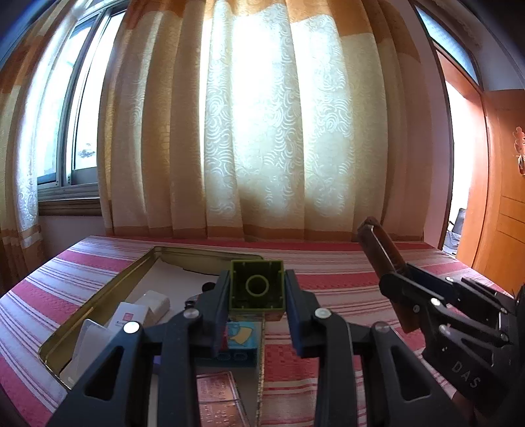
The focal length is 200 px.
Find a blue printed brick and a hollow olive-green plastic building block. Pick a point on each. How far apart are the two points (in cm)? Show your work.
Blue printed brick: at (241, 340), depth ≈ 16.1 cm
Hollow olive-green plastic building block: at (257, 285), depth ≈ 11.3 cm
Gap in the image plane ≈ 7.2 cm
Depth gap = 16.1 − 11.3 = 4.8 cm
Distance = √(gap in the image plane² + depth gap²) = √(7.2² + 4.8²) = 8.7 cm
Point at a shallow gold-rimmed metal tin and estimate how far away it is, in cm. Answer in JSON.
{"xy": [131, 269], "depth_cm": 25.1}
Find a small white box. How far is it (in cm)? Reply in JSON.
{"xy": [154, 304], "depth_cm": 21.0}
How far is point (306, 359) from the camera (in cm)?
17.6
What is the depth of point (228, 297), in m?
0.10
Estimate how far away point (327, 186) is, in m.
0.49
